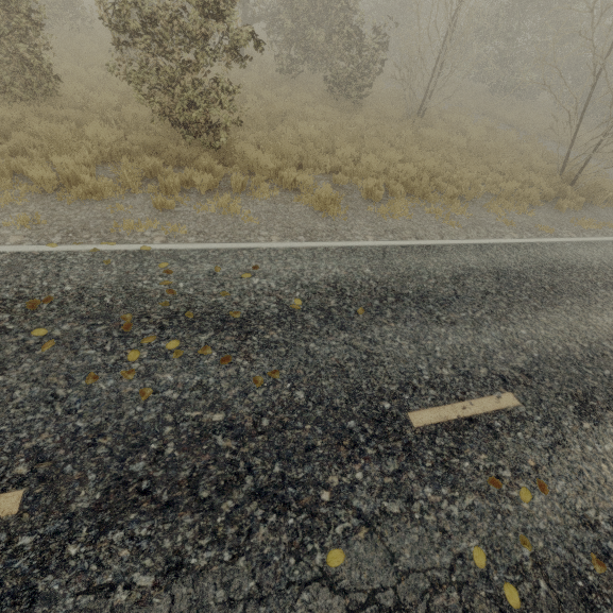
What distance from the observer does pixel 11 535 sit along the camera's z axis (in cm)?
249

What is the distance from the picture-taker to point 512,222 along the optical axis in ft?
28.0

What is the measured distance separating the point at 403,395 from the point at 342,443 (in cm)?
98

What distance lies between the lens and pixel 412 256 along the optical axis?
20.9 feet

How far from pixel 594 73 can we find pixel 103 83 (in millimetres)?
15161

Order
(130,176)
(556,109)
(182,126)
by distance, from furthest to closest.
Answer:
(556,109), (182,126), (130,176)

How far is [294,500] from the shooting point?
2.93 m

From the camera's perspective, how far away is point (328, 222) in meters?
7.24

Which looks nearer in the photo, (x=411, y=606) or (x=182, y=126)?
(x=411, y=606)

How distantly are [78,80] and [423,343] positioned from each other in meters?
13.1

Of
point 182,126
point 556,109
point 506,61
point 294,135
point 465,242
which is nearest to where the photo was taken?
point 465,242

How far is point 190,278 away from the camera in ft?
16.2

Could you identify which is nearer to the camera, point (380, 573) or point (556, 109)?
point (380, 573)

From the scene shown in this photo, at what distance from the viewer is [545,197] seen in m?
10.5

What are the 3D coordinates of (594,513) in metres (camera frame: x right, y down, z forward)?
(2.81, 2.02, 3.22)

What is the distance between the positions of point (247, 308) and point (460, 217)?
6519mm

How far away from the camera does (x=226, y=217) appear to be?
22.1ft

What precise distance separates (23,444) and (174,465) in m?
1.27

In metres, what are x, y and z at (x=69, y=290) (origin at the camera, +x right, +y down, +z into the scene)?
(-3.00, -0.20, 4.40)

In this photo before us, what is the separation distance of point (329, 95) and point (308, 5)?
339 cm

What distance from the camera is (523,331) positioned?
5094 millimetres

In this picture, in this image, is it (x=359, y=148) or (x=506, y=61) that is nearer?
(x=359, y=148)

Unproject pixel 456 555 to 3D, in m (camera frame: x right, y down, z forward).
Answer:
(1.26, 2.09, 2.80)
